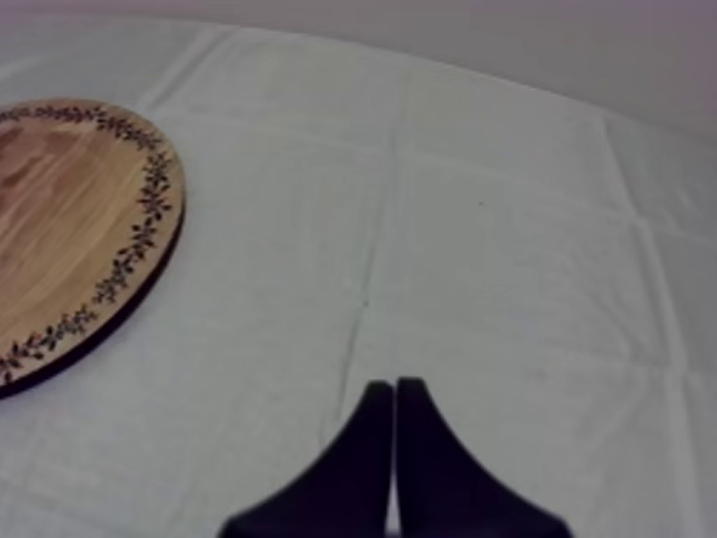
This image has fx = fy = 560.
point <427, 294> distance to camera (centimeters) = 35.8
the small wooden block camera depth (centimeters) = Small wooden block not visible
